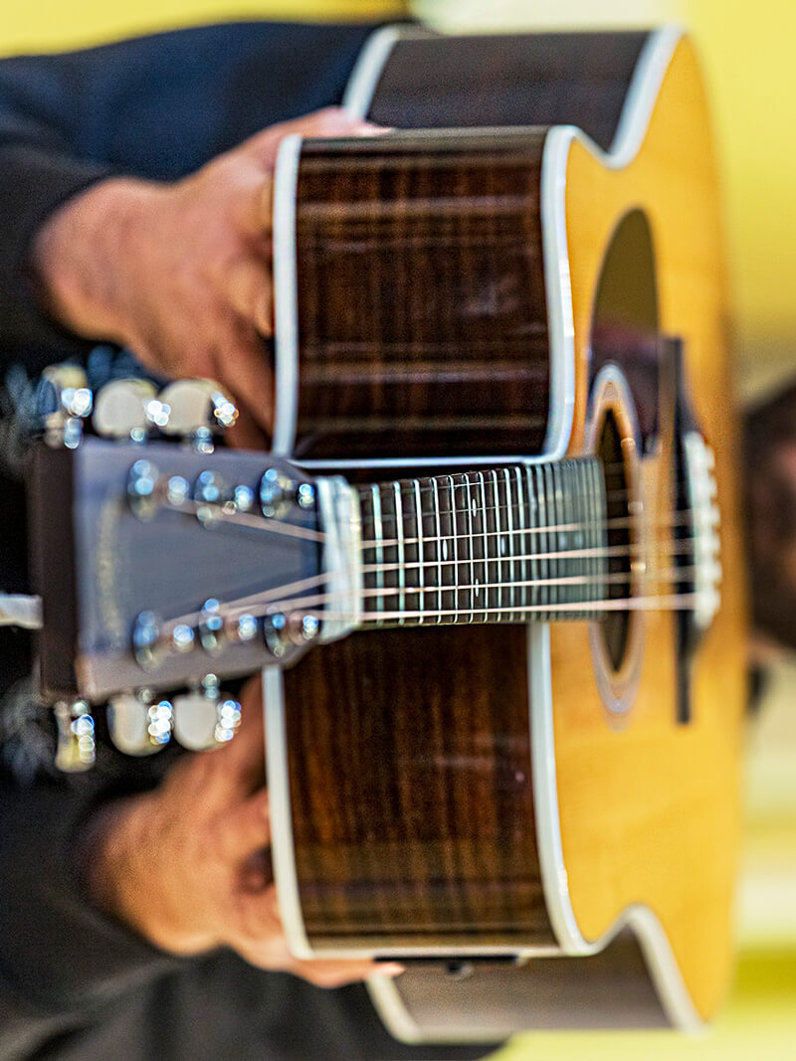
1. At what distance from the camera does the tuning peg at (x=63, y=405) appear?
approximately 58.1 cm
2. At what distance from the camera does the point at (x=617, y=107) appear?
approximately 85.9 cm
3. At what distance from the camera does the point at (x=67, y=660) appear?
approximately 52.0 cm
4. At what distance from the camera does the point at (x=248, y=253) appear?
approximately 74.4 cm
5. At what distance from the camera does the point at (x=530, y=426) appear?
approximately 73.1 cm
